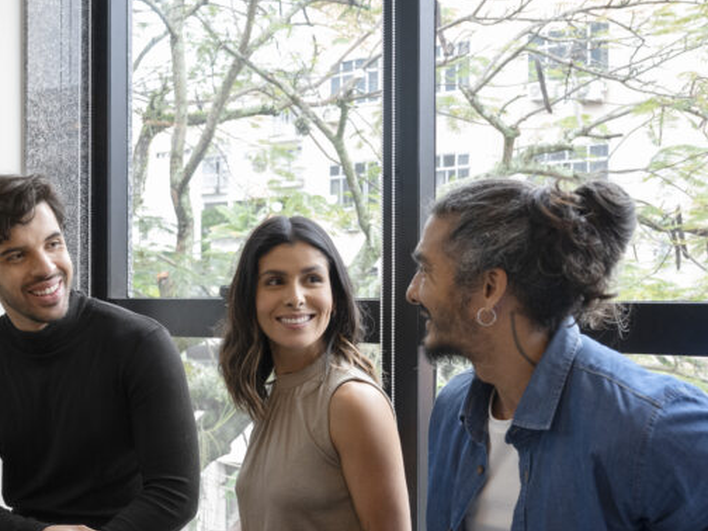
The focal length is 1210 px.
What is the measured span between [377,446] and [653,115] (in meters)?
0.75

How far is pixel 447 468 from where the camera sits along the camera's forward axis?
175 cm

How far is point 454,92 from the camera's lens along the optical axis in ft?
7.87

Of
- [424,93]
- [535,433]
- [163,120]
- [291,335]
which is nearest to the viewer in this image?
[535,433]

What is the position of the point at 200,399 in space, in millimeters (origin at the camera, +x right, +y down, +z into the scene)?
(-361, 314, 2805)

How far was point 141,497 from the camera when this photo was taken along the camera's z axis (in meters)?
2.13

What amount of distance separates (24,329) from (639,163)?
117 centimetres

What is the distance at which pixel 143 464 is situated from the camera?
2157 millimetres

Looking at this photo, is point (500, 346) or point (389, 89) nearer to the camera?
point (500, 346)

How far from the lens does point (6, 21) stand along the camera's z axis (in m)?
2.88

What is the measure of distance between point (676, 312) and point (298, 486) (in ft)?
2.24

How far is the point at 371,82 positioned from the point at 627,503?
1.26 meters

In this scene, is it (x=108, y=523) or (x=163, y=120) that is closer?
(x=108, y=523)

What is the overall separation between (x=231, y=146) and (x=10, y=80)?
1.90ft

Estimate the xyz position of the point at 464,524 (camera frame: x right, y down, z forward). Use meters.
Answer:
(0.15, 0.36, 1.67)

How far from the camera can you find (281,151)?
2.67 m

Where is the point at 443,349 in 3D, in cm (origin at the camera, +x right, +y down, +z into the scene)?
(12, 12, 171)

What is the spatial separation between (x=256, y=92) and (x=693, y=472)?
154 cm

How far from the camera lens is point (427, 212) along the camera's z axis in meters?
2.37

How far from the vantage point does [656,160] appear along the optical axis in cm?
212

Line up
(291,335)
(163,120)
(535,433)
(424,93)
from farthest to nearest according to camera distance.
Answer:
(163,120), (424,93), (291,335), (535,433)

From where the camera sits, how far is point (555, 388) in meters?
1.57
